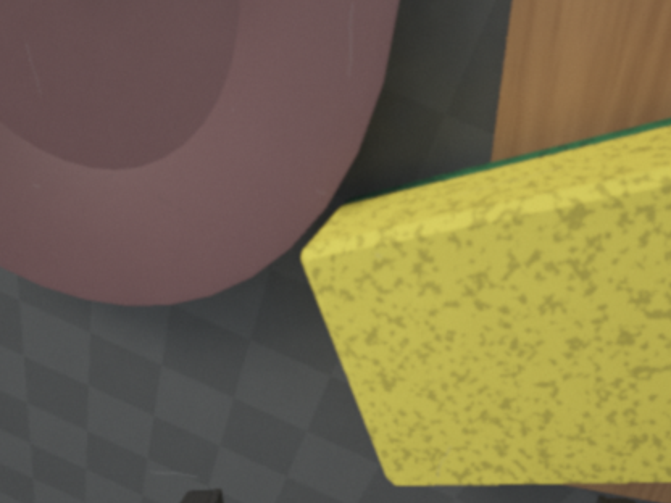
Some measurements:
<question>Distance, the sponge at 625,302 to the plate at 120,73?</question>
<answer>11.9 cm</answer>
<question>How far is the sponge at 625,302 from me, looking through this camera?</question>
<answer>6.8 cm</answer>
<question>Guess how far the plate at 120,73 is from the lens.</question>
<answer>11.2 cm</answer>
